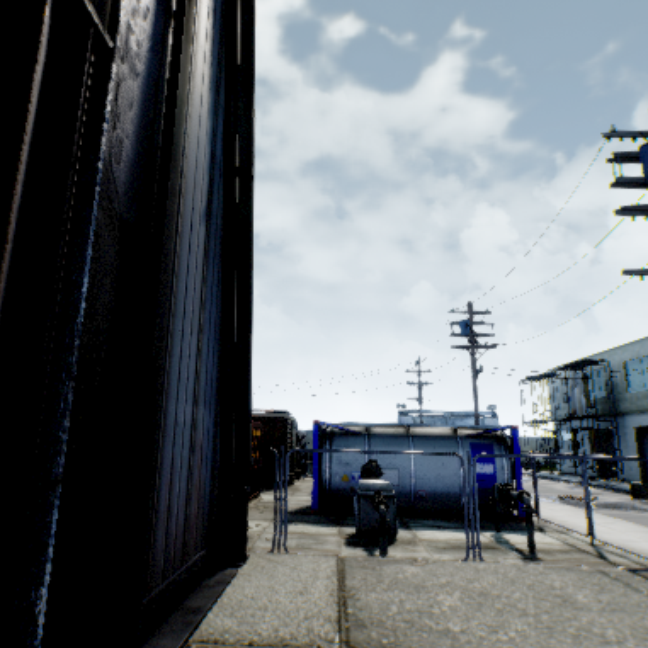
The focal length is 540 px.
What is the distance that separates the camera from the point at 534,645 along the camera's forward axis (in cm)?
554

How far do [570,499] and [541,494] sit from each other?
324 cm

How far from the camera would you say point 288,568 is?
326 inches

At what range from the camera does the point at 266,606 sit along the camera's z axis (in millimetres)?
6401

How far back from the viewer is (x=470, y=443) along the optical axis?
750 inches

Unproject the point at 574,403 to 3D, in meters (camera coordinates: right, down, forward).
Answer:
(20.09, 6.35, 45.86)

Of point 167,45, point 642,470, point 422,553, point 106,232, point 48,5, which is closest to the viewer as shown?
point 48,5

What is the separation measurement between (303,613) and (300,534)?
331 inches

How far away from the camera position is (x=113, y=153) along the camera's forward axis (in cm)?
405

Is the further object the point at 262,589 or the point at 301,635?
the point at 262,589

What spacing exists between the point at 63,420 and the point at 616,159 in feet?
43.7

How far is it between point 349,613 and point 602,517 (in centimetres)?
1696

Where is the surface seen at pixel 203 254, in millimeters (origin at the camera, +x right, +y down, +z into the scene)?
(-1614, -931, 7059)

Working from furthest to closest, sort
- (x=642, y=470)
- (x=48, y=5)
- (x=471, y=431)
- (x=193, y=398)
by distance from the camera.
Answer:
(x=642, y=470) → (x=471, y=431) → (x=193, y=398) → (x=48, y=5)

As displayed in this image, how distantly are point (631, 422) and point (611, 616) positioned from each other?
4110 cm

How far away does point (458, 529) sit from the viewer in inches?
634

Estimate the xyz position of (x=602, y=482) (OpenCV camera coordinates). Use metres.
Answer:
(19.77, 11.18, 40.89)

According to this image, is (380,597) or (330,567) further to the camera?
(330,567)

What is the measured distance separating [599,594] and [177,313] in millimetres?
6537

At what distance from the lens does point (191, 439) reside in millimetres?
6648

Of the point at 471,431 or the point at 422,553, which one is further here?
the point at 471,431

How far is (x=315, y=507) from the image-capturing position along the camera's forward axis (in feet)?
60.6

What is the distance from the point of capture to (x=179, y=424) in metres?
6.12
